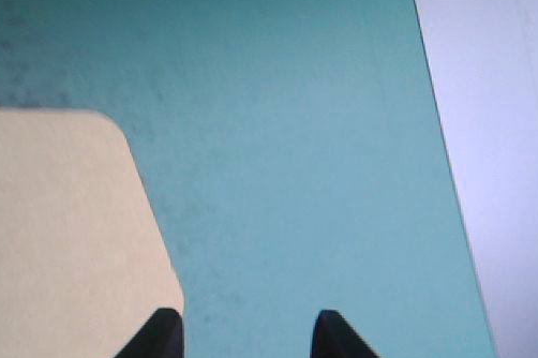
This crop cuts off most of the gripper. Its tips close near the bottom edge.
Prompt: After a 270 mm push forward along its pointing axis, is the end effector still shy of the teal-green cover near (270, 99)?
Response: No.

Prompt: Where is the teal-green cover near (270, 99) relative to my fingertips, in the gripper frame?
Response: 1.5 cm to the right, then 2.3 cm up, then 21.1 cm forward.

